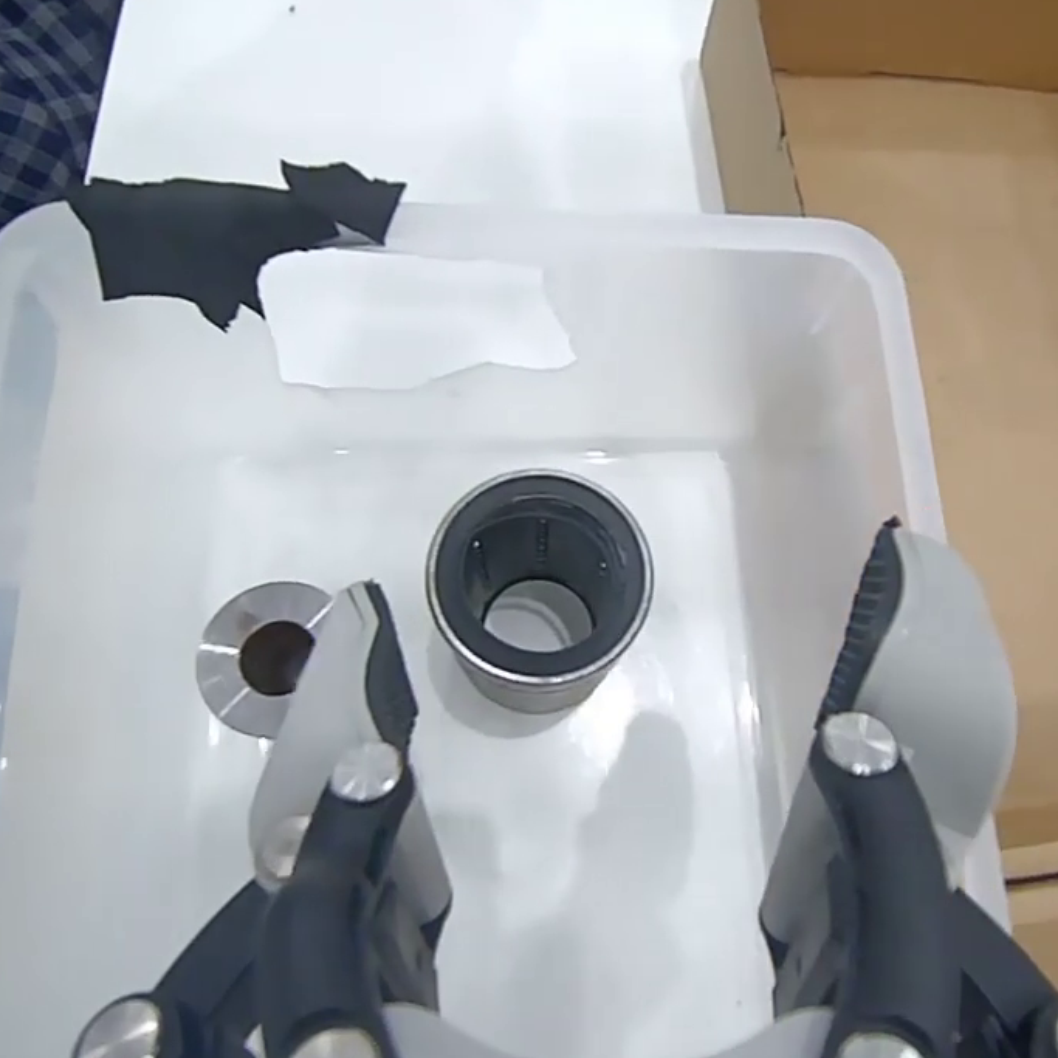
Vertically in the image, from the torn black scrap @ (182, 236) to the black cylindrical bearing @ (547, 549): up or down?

down

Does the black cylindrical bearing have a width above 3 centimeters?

yes

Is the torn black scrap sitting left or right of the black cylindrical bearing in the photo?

left

